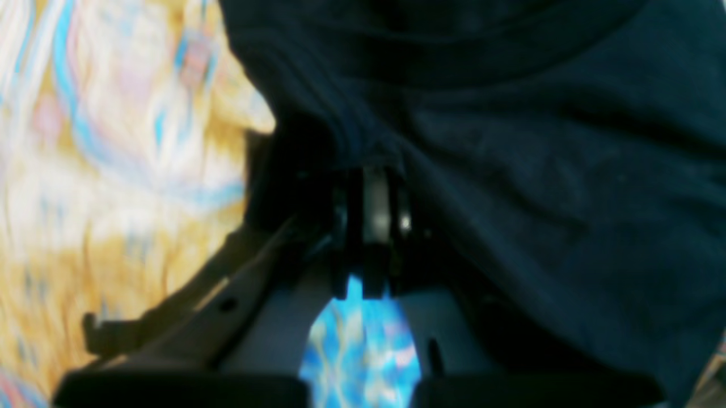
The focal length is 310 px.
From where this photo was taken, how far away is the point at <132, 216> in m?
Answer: ~0.10 meters
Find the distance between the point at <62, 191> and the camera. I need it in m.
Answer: ~0.10 meters
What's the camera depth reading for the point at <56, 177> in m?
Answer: ~0.10 meters
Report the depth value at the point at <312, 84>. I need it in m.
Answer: ~0.10 meters
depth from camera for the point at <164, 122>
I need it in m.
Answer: ~0.10 meters
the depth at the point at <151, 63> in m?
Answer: ~0.09 meters
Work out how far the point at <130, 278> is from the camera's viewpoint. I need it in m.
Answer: ~0.11 meters
